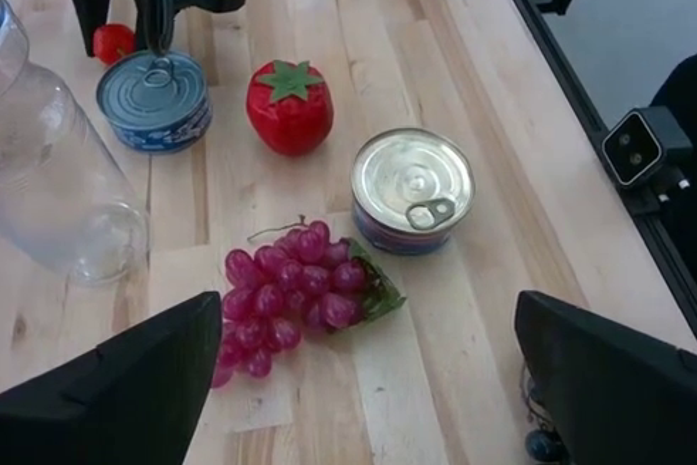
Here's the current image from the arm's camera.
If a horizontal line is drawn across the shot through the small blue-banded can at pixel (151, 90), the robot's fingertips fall below it.
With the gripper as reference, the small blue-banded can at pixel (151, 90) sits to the left.
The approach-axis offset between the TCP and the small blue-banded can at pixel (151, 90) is 27.5 centimeters.
